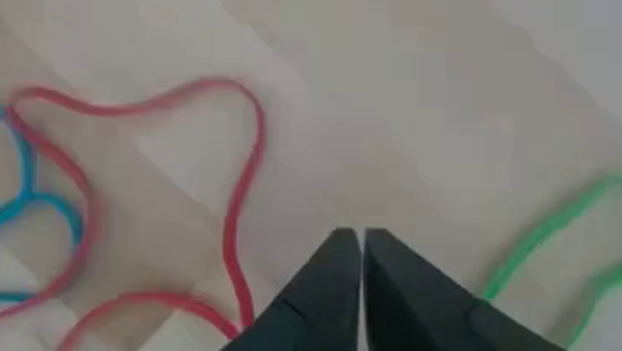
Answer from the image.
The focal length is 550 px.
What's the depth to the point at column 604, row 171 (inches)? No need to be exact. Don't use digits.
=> Six inches
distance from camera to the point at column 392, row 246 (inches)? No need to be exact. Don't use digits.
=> Four inches
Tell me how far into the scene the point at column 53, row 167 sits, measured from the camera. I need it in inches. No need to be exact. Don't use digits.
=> Six inches
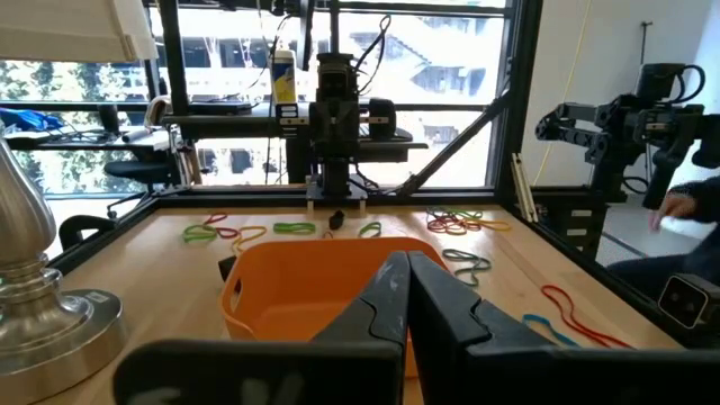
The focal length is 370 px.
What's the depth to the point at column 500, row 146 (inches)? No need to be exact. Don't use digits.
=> Twenty-nine inches
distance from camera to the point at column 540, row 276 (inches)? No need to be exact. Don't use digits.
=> Nineteen inches
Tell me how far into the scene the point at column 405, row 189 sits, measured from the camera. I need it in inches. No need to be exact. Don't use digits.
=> Thirty inches
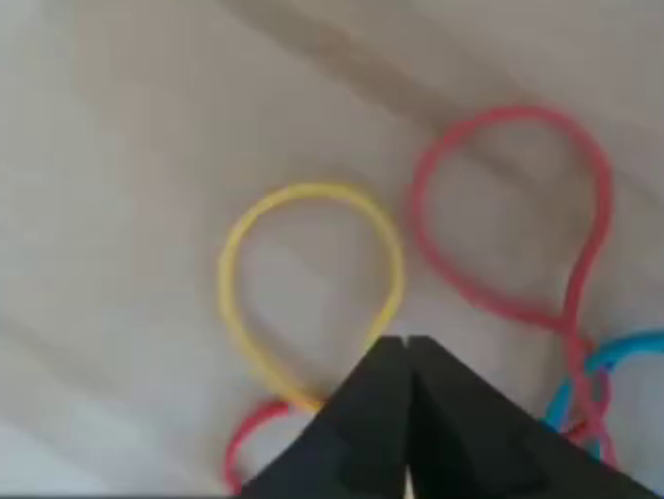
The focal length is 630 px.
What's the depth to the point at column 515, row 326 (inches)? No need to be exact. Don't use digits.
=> Five inches
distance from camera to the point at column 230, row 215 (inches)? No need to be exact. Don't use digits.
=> Five inches
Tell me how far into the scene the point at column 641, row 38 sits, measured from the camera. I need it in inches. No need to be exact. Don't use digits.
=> Four inches
